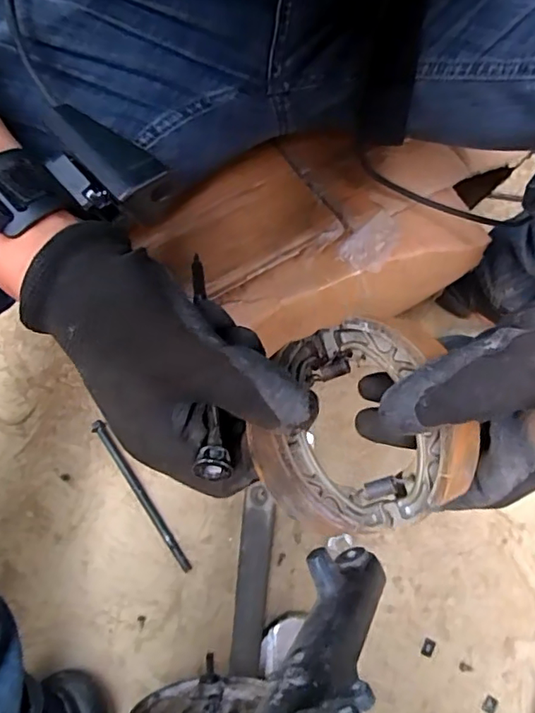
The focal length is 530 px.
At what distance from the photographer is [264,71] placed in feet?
1.127

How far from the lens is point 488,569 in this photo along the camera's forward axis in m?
0.577

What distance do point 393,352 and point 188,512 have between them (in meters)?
0.410

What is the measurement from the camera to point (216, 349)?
0.216 meters

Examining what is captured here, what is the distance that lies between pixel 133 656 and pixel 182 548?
0.114m

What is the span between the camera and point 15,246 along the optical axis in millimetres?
230

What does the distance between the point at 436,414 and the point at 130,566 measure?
1.558ft

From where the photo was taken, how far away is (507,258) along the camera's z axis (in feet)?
1.668

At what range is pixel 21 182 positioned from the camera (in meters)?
0.230

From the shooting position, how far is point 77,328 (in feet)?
0.728

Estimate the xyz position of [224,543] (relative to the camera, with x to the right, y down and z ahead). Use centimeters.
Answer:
(-4.6, 20.3, 57.6)

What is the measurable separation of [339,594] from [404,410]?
0.150 metres

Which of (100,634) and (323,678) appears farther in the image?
(100,634)

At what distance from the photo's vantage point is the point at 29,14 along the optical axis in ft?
0.989

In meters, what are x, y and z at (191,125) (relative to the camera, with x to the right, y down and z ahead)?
(-0.051, -0.157, 0.360)

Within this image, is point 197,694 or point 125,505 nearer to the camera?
point 197,694

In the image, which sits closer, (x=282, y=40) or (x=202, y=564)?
(x=282, y=40)

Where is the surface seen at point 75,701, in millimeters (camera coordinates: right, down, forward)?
(-178, 319, 491)

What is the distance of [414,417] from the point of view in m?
0.200

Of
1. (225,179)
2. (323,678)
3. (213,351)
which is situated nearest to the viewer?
(213,351)

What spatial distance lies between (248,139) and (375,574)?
12.54 inches

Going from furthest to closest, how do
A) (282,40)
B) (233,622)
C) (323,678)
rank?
(233,622) → (282,40) → (323,678)

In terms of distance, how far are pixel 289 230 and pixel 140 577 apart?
0.398 meters
